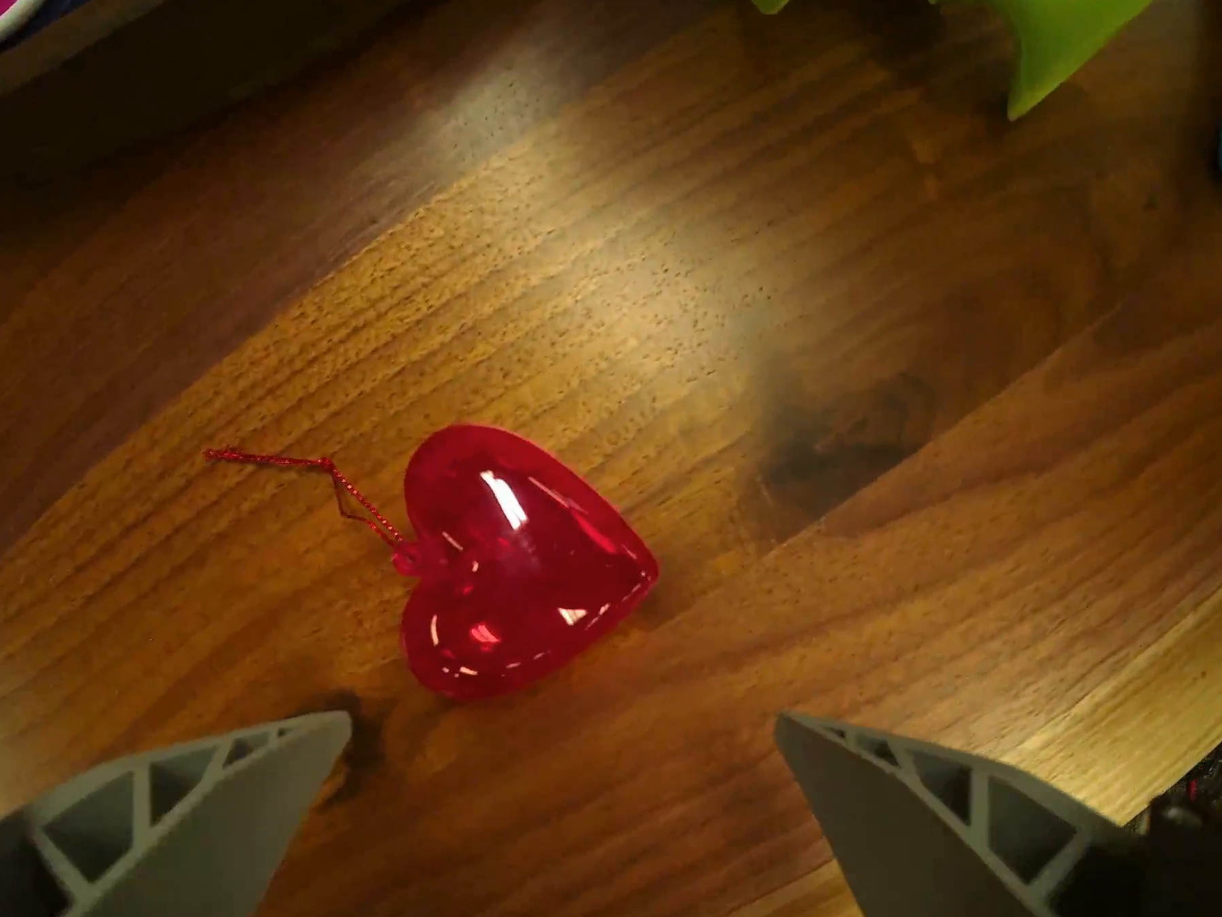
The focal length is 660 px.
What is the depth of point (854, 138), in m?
0.160
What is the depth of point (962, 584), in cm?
16.7
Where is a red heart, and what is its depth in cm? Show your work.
Position in the image: (528, 566)
Endpoints: (406, 468), (572, 657)
Apparent size = √((572 − 406)² + (657 − 468)²) = 252 px
True size ≈ 6.3 cm
Distance from the camera = focal length × true size ÷ apparent size = 660 × 6.3 ÷ 252 = 16.5 cm
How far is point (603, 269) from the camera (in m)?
0.166
